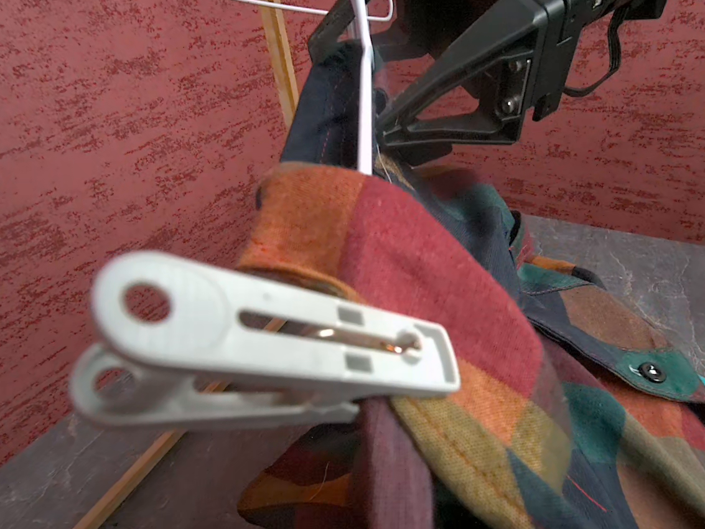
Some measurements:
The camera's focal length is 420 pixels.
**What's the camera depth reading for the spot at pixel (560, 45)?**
Around 18.1 cm

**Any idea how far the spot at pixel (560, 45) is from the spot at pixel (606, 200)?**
Around 68.2 cm

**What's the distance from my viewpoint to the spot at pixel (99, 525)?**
Around 42.7 cm

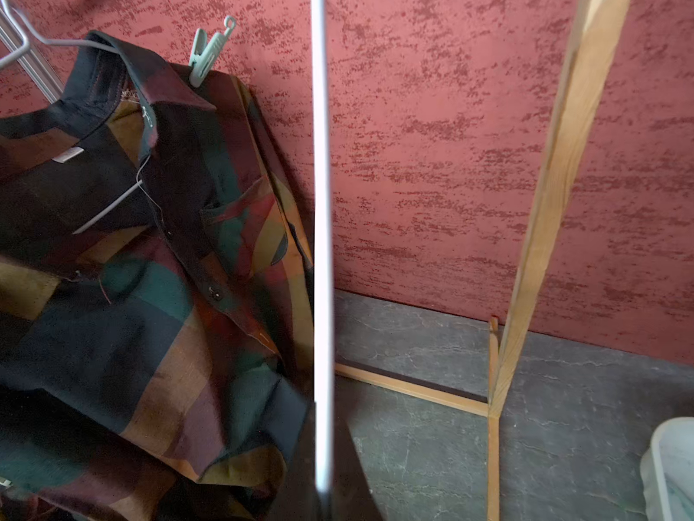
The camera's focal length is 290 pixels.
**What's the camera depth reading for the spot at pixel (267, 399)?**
Around 32.8 cm

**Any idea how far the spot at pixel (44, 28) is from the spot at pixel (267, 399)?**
Around 69.1 cm

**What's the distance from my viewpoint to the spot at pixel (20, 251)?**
Around 19.1 cm

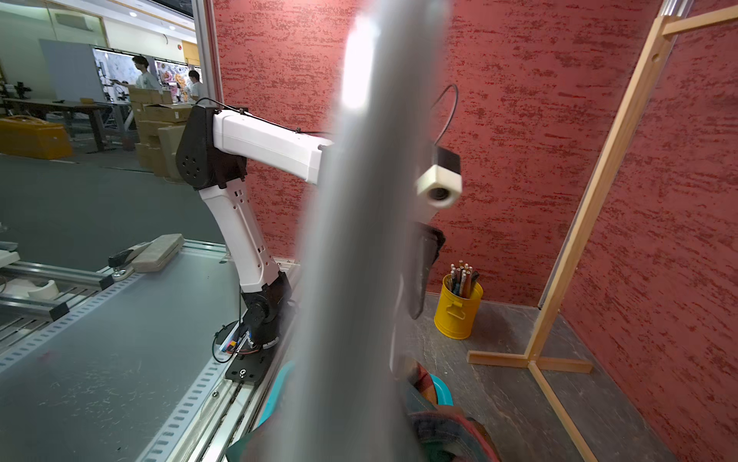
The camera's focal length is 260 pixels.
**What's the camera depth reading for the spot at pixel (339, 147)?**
Around 6.4 cm

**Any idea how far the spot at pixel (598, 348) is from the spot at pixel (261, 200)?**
Around 97.1 cm

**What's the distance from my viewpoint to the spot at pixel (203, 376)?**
Around 49.0 cm

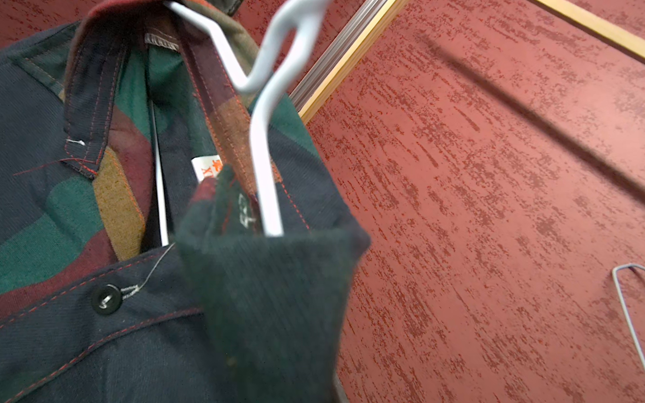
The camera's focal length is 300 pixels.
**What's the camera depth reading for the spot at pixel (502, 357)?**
Around 49.4 cm

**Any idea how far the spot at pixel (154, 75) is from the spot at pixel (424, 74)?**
Around 58.1 cm

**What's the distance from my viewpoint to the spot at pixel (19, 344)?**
Around 10.6 cm

